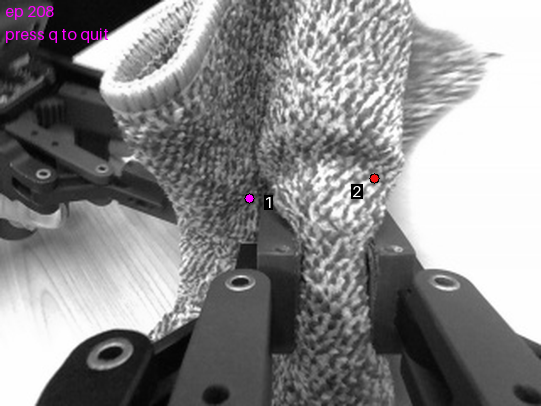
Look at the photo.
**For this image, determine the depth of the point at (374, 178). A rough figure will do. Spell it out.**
seventy-nine millimetres

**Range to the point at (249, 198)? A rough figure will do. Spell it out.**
ninety-six millimetres

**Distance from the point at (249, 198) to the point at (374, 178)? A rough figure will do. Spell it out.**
thirty-three millimetres

